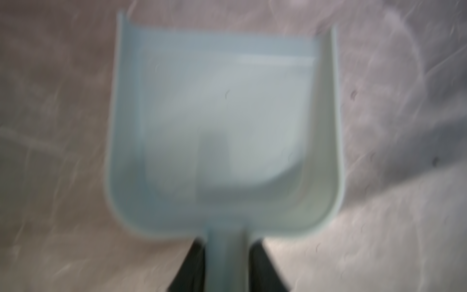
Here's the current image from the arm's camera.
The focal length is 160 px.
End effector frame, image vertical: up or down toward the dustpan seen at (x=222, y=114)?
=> Up.
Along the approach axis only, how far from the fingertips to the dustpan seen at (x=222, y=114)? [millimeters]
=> 42 mm.
